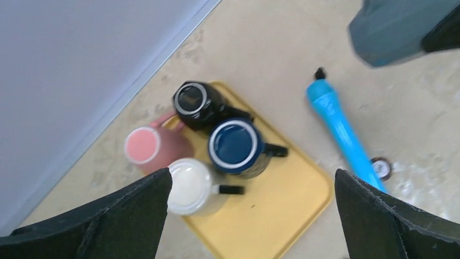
### What's the distance between the gripper's fingertips and the dark blue mug at (241, 153) (cm)?
25.3

### How far off are the gripper fingertips from the black mug at (201, 104) (cm)?
27.1

### Compute the lateral displacement of the white mug at (197, 197) from the center of the fingertips. [cm] Use signs: + is right.
-9.1

### What left-right shift would put the TCP in line with the yellow tray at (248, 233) (cm)? Positive means right.
-2.3

